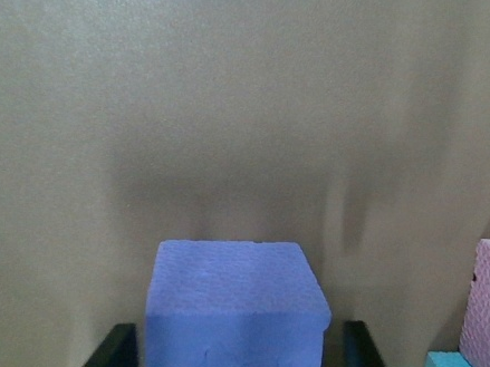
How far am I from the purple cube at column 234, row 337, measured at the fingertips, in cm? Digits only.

3.9

